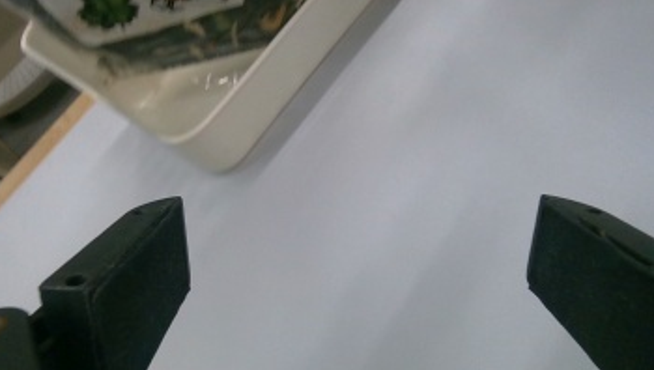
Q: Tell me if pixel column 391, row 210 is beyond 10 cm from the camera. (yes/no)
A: Yes.
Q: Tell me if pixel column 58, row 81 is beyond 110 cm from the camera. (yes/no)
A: Yes.
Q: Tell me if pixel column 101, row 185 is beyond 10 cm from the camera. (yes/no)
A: Yes.
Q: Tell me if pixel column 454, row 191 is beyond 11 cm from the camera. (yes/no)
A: Yes.
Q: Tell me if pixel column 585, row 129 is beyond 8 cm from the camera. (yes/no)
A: Yes.
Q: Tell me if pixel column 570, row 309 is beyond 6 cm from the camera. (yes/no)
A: Yes.
